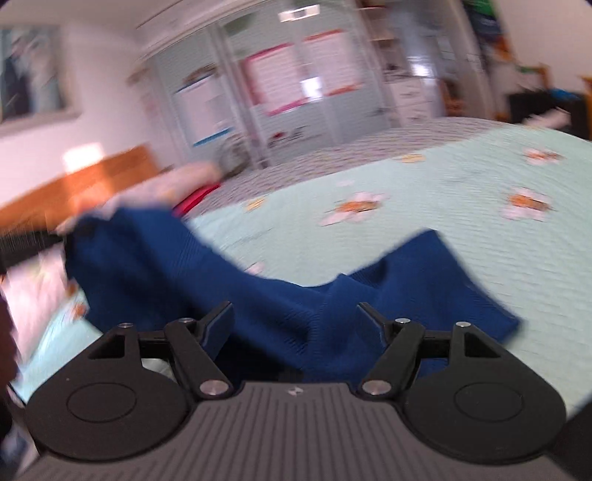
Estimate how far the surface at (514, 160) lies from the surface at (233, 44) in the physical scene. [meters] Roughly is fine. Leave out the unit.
2.5
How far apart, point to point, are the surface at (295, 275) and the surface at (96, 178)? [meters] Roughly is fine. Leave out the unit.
1.4
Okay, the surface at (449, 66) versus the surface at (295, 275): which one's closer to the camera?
surface at (295, 275)
